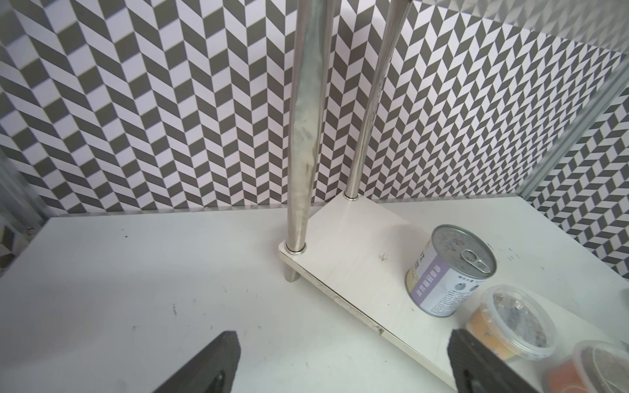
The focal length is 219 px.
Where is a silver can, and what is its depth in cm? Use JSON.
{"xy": [449, 271], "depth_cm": 24.7}
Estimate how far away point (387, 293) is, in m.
0.286
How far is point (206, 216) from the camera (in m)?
0.400
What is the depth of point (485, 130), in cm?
52.9
